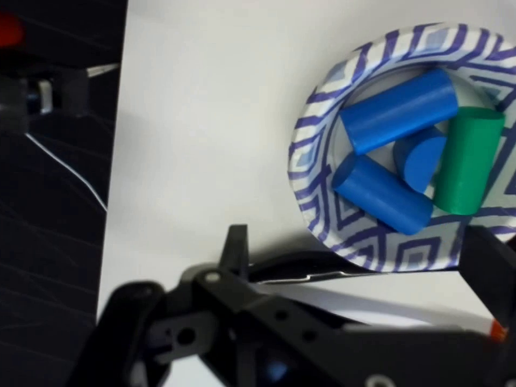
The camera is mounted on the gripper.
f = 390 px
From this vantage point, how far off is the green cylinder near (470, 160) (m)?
0.233 m.
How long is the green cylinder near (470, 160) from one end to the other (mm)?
65 mm.
